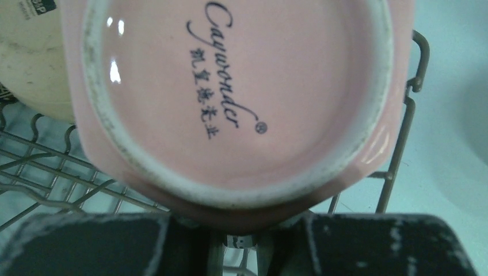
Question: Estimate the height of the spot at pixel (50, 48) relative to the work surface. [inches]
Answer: 3.7 inches

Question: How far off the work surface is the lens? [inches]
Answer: 8.8 inches

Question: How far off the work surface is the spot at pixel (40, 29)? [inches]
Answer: 3.8 inches

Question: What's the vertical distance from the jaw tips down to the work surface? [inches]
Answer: 2.9 inches

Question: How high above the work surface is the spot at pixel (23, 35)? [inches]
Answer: 3.8 inches

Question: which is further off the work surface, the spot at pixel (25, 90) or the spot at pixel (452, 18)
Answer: The spot at pixel (25, 90)

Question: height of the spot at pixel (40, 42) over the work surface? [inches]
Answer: 3.7 inches

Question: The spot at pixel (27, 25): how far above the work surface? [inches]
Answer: 3.8 inches

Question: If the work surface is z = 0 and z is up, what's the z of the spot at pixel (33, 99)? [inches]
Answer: 3.3 inches

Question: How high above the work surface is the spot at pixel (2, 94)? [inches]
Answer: 1.0 inches

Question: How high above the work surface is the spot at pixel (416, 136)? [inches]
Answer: 0.0 inches

